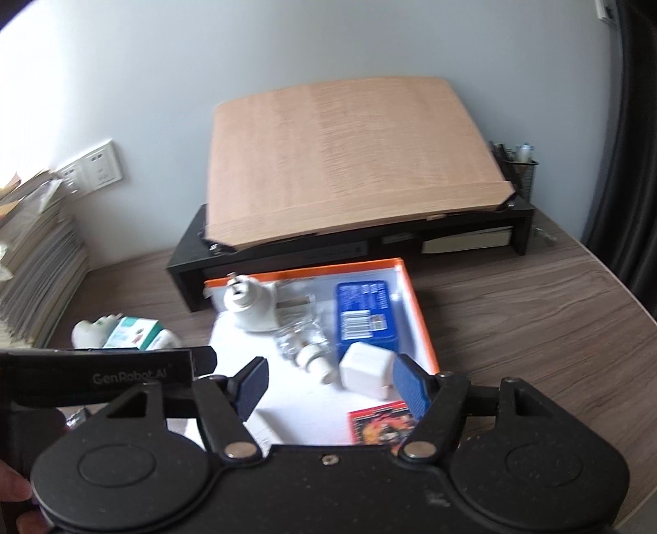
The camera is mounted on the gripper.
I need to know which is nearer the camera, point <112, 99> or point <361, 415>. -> Looks like point <361, 415>.
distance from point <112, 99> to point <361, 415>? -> Just about 0.607m.
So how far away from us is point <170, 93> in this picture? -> 0.379m, roughly.
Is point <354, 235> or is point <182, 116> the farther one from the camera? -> I'd go with point <182, 116>.
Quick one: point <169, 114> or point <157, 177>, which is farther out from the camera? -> Point <157, 177>, by depth.
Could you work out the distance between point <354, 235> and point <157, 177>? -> Roughly 0.387m.
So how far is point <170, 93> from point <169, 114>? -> Roughly 0.037m.
